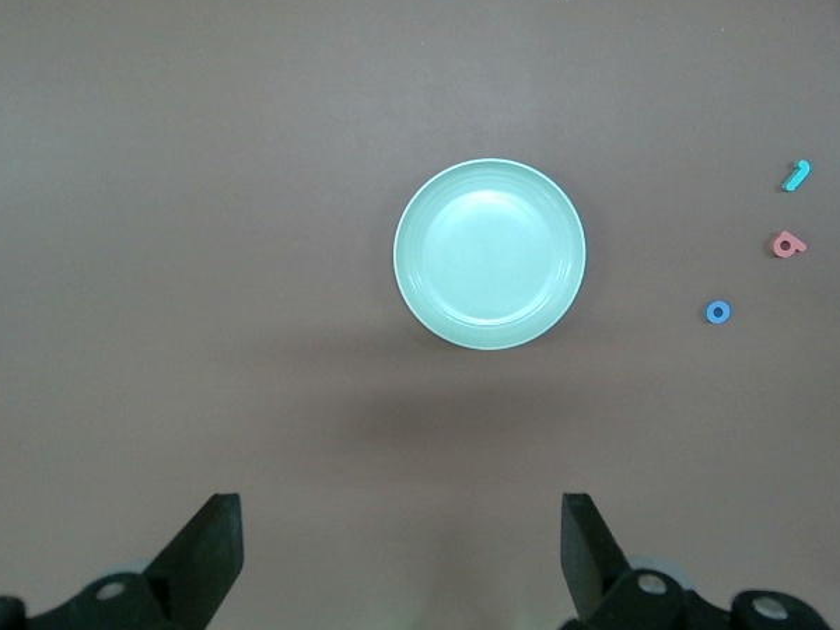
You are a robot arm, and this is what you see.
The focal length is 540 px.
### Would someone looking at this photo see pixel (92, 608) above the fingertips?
no

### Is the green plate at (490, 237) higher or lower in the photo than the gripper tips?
higher

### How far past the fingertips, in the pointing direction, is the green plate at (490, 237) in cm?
42.1

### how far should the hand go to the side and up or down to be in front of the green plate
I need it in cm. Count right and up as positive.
+6.6, +9.2

